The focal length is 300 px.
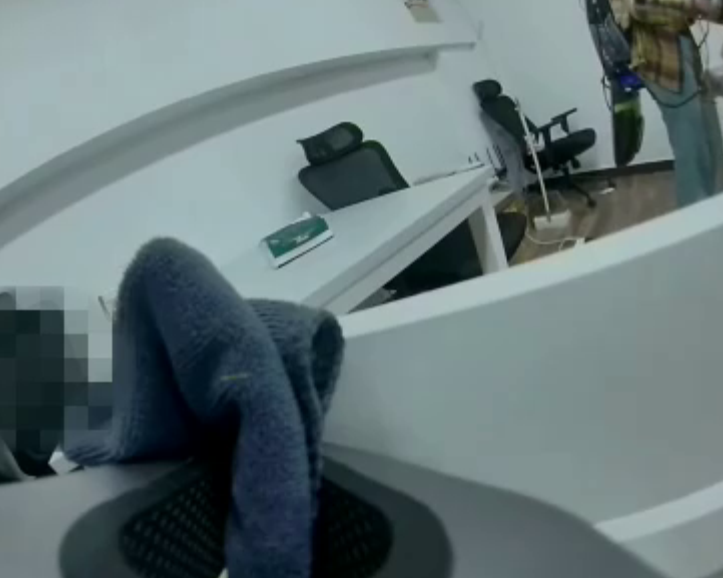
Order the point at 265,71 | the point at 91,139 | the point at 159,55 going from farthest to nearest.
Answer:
1. the point at 265,71
2. the point at 159,55
3. the point at 91,139

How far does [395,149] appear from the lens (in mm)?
1878

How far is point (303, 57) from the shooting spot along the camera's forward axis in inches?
51.99

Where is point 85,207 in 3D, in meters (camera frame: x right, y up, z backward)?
(-1.084, 0.353, -0.874)

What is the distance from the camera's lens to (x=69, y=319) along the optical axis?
84.9cm

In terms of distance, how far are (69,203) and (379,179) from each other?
4.559 ft

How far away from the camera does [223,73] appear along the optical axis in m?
1.081

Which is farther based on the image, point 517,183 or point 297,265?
point 517,183

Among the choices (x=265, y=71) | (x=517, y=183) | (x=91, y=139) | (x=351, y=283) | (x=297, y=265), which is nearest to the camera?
(x=351, y=283)

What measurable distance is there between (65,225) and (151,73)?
0.738m

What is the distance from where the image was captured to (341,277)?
0.438m

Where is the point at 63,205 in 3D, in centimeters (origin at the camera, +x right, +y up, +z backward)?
(-116.0, 36.1, -81.5)

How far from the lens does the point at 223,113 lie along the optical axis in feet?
4.000

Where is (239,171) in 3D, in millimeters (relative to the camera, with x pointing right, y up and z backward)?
(-546, 562, -1284)

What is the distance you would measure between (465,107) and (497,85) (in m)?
0.424

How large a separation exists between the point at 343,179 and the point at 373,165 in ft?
0.648

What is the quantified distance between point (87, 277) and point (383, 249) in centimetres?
118.8

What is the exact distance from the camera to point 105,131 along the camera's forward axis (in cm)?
80.6

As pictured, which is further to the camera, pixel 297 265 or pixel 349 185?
pixel 349 185

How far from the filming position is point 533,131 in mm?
2243

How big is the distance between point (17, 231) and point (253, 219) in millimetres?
1050

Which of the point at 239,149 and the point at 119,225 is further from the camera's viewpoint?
the point at 239,149

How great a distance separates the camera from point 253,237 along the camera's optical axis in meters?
1.337
